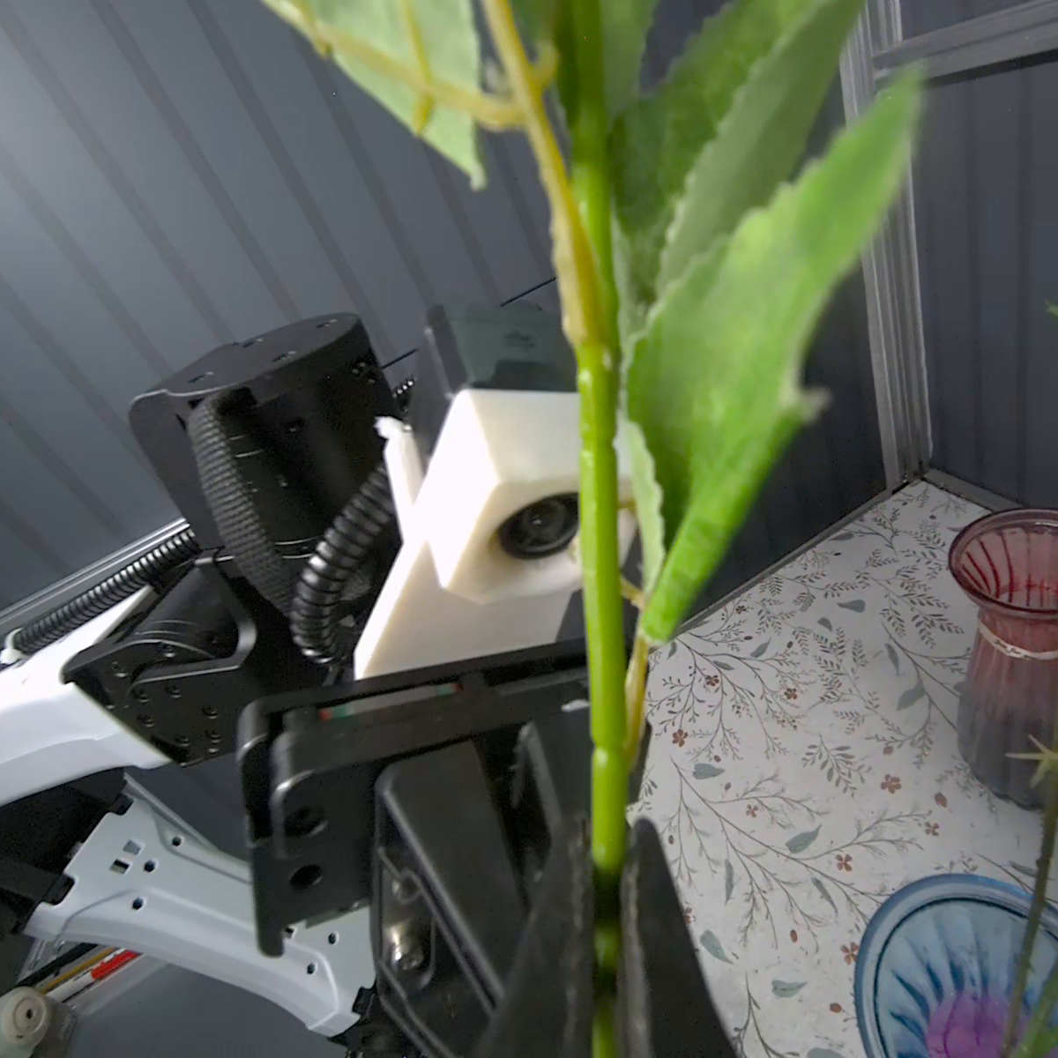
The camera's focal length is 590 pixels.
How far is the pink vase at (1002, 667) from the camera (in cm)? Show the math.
Actual size ≈ 21.2 cm
Edge pixels: (989, 788), (1020, 509)
Size in the image = √((1020 − 989)² + (788 − 509)²) = 281 px
Depth = focal length × actual size / size in the image = 590 × 21.2 / 281 = 44.5 cm
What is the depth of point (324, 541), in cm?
17.4
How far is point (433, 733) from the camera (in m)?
0.127
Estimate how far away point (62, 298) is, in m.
0.463
